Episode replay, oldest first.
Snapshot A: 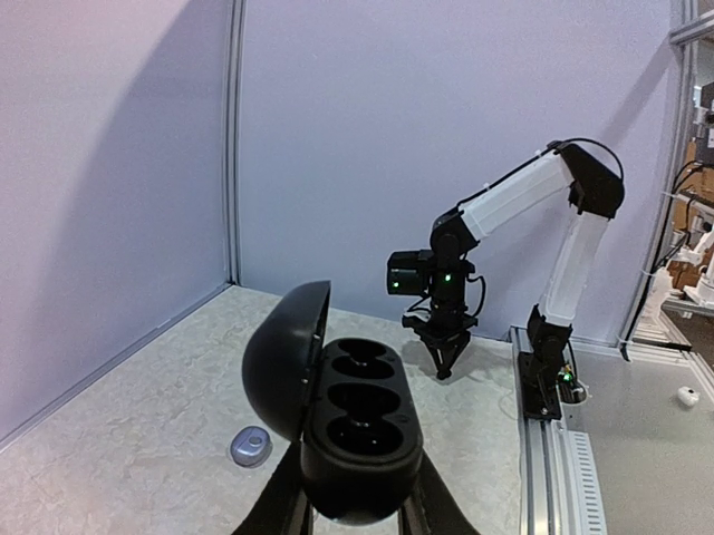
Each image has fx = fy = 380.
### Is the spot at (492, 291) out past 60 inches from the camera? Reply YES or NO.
NO

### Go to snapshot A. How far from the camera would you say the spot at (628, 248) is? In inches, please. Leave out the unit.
27

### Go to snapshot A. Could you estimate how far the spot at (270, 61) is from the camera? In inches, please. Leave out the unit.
32

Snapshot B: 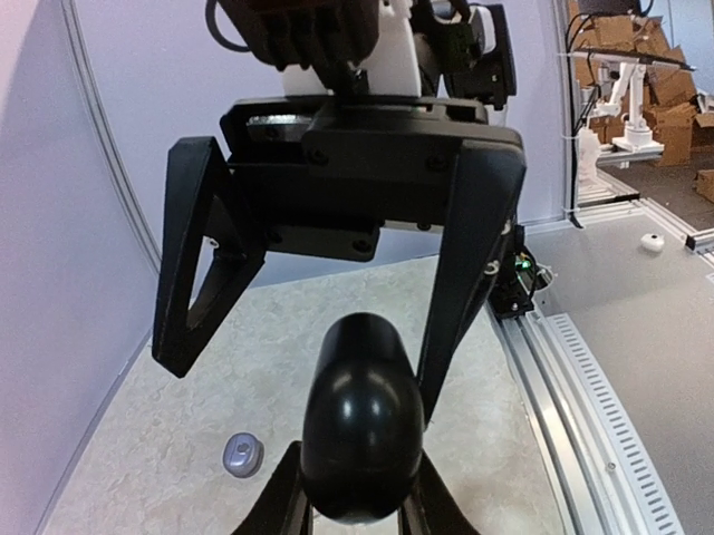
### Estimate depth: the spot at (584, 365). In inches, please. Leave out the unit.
18

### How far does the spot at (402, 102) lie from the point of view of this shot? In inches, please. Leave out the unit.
5

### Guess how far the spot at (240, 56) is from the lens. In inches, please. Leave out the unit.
26

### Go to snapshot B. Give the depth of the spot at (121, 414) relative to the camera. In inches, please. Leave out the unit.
22

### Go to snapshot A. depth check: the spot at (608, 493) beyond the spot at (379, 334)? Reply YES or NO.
NO

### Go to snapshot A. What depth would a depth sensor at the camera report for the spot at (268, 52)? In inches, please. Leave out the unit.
32

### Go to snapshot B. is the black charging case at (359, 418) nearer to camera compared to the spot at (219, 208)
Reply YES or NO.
YES

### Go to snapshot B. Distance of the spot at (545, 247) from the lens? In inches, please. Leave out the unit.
29

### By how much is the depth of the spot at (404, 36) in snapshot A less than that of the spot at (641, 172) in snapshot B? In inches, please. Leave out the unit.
81

